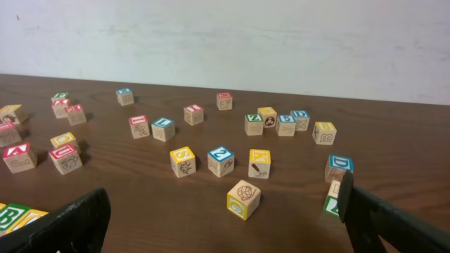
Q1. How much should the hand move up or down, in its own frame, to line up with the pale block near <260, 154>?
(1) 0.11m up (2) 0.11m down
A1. (2)

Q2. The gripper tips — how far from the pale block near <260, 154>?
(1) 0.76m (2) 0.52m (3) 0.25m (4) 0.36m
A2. (3)

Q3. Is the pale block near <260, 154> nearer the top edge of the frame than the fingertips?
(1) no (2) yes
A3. (2)

